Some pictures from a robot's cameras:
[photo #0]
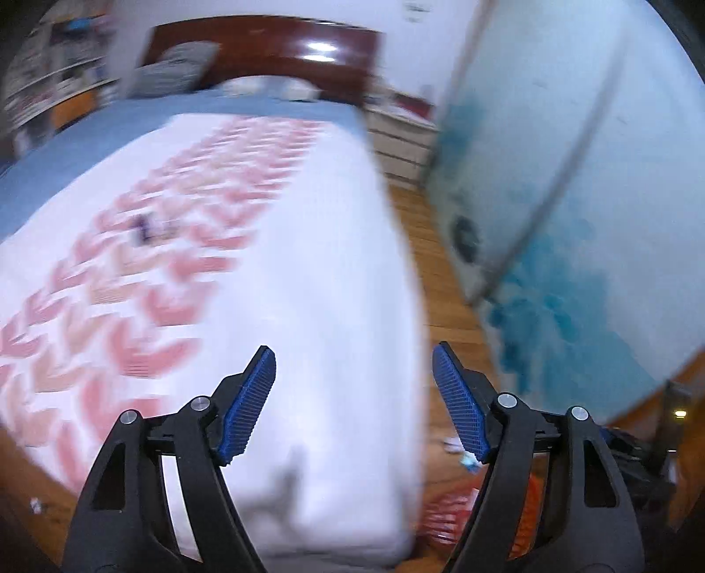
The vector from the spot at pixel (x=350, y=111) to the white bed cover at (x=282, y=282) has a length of 142.2 cm.
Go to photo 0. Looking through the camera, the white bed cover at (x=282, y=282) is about 31.4 cm away.
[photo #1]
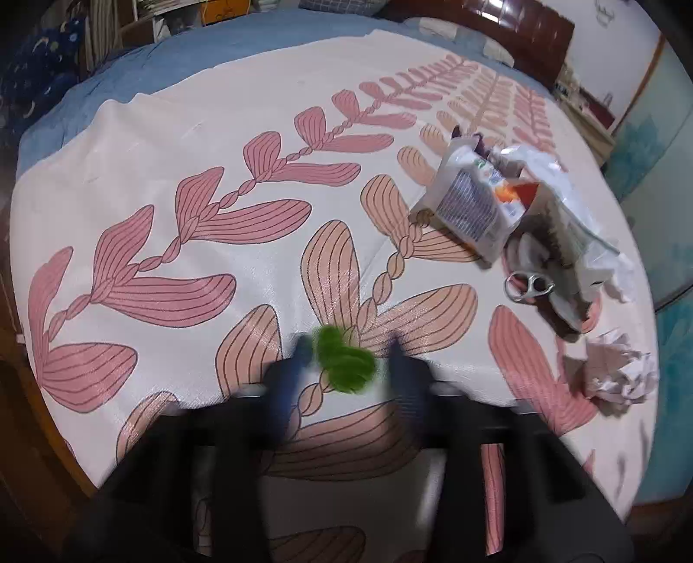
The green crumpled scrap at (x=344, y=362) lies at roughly 11.0 cm from the camera.
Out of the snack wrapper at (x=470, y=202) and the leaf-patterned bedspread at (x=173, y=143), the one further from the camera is the leaf-patterned bedspread.
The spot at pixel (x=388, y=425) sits 9.7 cm from the camera.
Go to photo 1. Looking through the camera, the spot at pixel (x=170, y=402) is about 7.9 cm away.
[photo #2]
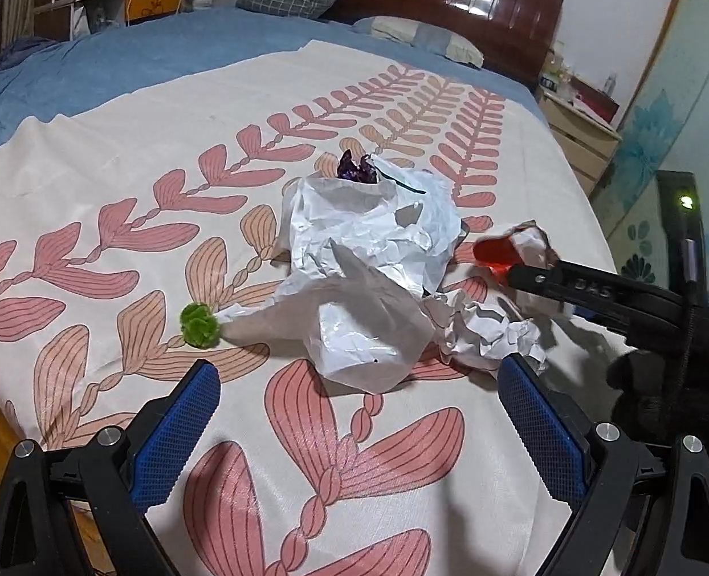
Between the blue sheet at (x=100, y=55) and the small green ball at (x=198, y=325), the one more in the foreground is the small green ball.
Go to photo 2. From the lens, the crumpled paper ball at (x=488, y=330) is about 19.6 cm away.
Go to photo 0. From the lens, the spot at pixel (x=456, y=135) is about 148.2 cm away.
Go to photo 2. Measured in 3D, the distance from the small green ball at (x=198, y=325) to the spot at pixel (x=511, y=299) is 23.2 cm.
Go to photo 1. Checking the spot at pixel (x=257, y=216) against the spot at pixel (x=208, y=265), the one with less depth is the spot at pixel (x=208, y=265).
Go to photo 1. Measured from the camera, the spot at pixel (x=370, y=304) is 13.2 cm away.
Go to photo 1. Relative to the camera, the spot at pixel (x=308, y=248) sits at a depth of 14.8 cm.
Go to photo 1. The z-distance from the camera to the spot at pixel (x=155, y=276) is 11.7 cm.
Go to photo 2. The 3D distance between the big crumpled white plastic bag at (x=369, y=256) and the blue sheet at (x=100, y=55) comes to 104.3 cm.
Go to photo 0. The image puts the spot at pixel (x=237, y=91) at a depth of 121.1 cm.
